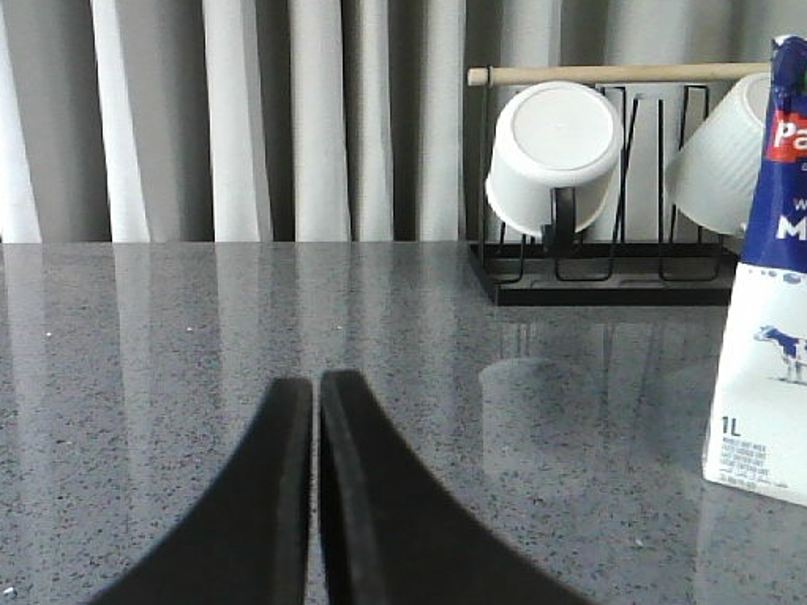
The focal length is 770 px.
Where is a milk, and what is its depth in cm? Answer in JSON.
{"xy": [785, 283], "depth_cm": 32.6}
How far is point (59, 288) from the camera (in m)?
0.653
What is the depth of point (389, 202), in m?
0.792
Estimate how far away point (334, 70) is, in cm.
75.4
